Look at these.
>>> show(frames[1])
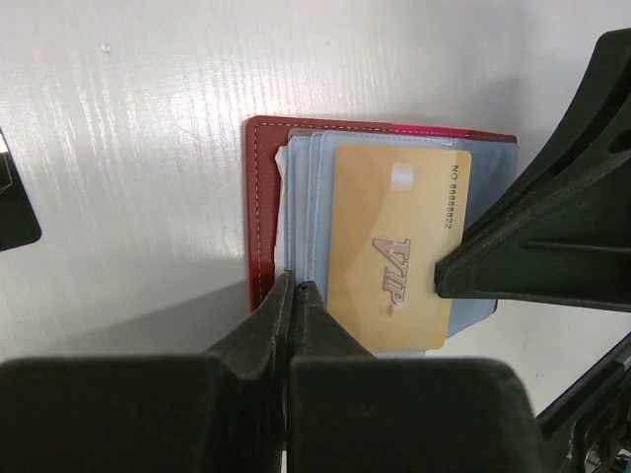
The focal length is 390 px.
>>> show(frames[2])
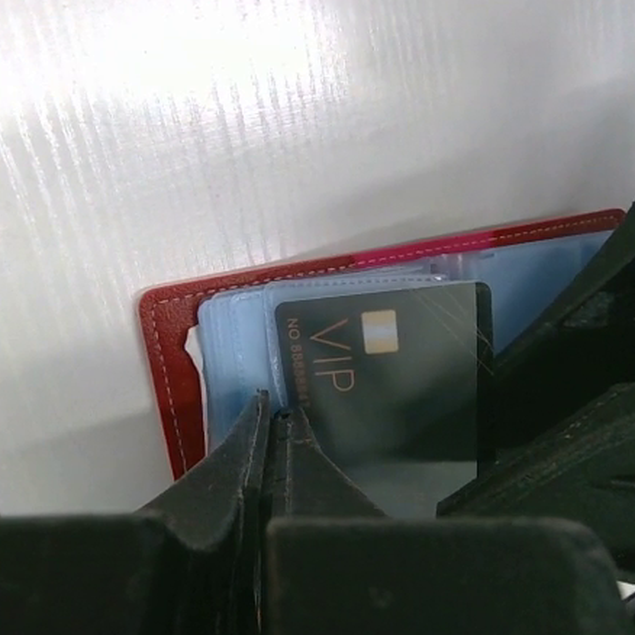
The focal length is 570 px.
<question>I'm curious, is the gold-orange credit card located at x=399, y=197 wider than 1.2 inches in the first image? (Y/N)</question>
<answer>Y</answer>
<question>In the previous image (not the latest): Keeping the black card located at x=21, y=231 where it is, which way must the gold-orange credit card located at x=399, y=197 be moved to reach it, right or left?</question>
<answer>left</answer>
